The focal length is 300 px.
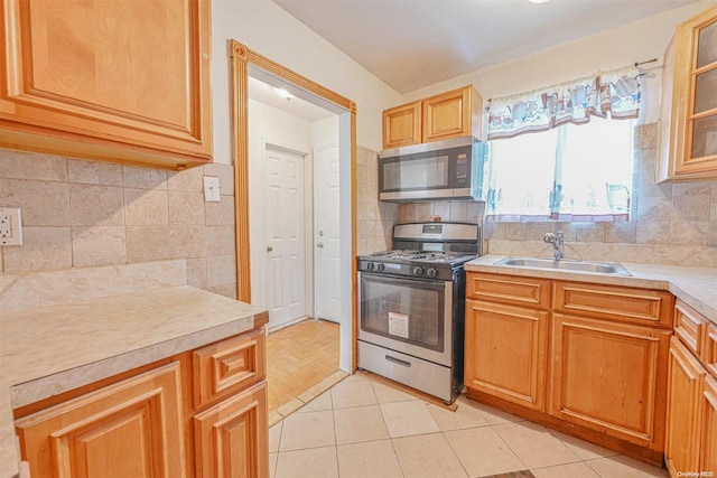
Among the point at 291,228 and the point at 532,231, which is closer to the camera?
the point at 532,231

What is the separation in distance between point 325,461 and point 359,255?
4.21 ft

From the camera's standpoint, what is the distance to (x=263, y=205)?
3.01 meters

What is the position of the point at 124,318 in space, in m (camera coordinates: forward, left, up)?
(0.88, 0.69, -0.24)

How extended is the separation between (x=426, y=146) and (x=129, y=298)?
78.0 inches

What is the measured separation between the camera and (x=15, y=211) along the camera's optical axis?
0.94 meters

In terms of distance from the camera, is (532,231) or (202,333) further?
(532,231)

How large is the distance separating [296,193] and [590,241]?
269 centimetres

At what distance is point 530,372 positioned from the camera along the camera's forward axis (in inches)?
66.1

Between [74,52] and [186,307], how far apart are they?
0.79 m

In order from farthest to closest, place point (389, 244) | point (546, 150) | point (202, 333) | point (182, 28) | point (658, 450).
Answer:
point (389, 244) → point (546, 150) → point (658, 450) → point (182, 28) → point (202, 333)

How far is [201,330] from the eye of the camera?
81 cm

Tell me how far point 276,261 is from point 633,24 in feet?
10.8

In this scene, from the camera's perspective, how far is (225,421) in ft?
2.85

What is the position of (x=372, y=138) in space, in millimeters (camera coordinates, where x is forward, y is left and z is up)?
(2465, -116, 837)

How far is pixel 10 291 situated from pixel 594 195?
281cm

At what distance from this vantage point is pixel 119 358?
66cm

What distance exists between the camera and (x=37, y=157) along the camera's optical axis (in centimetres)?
97

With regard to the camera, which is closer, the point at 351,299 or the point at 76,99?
the point at 76,99

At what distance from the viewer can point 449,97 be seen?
2.19 metres

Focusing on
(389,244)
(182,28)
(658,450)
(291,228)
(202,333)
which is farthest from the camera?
(291,228)

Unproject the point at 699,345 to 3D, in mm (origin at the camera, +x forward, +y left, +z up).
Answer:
(1059, -1216, -380)

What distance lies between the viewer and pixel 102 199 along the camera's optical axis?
1.10 m
